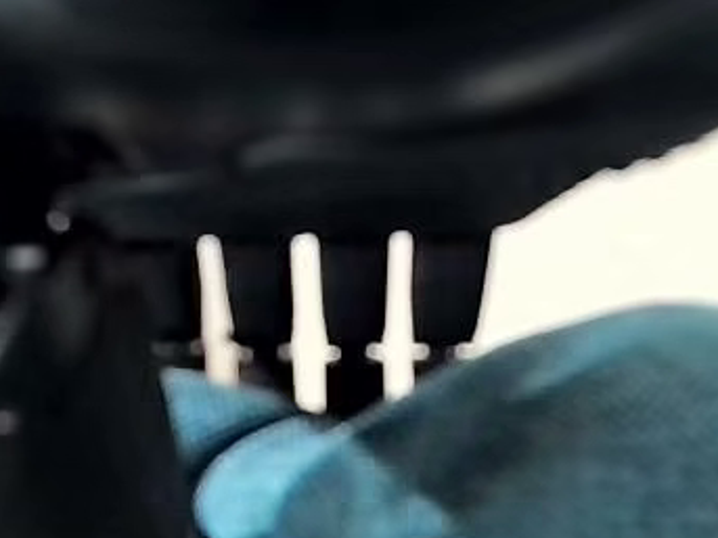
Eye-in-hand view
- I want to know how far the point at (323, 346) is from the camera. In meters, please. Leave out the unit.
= 0.134
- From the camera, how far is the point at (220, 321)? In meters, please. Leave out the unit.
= 0.124
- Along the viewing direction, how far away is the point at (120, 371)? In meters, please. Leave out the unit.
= 0.072
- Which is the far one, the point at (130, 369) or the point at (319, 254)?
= point at (319, 254)
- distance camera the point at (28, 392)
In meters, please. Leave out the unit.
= 0.061
